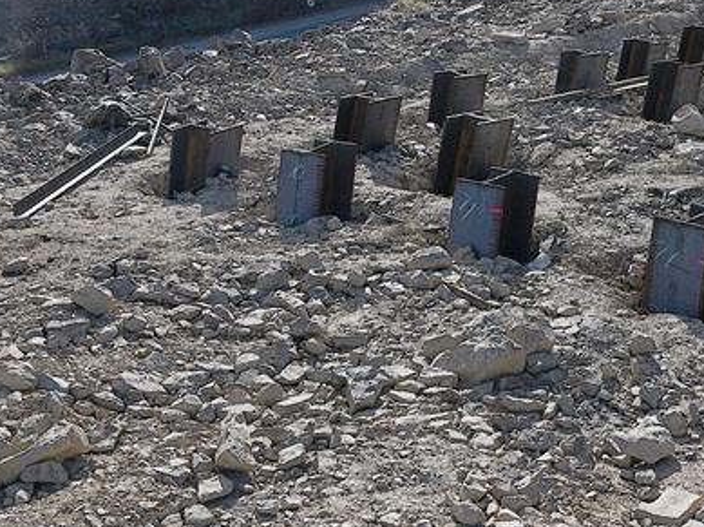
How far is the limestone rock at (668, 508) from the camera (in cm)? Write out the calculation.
Edge pixels: (644, 522), (699, 494)
True span: about 23.9 cm
Span in pixels = sqrt((699 - 644)^2 + (522 - 494)^2) = 62 px
Focal length: about 1220 px
Distance from the camera = focal length * true span / span in pixels = 1220 * 23.9 / 62 = 470.3 cm
